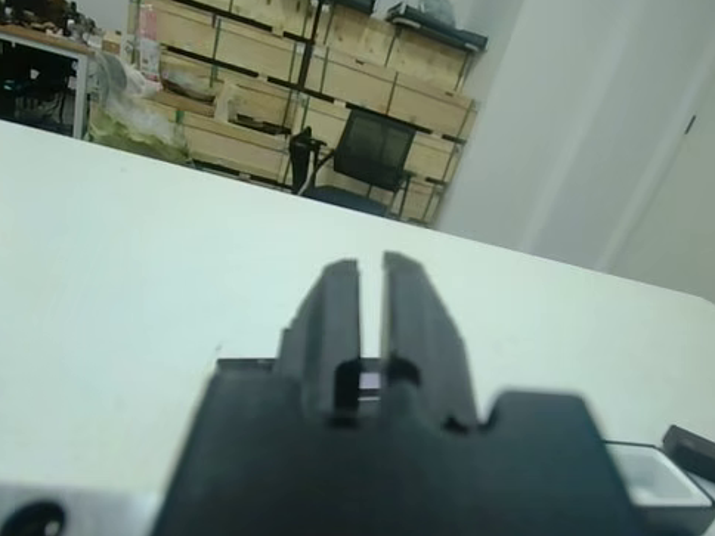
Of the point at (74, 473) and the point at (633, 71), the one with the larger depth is the point at (633, 71).
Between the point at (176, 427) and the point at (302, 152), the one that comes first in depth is the point at (176, 427).
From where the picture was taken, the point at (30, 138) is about 0.58 metres away.
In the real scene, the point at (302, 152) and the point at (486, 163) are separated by 1.21 metres, point to point.
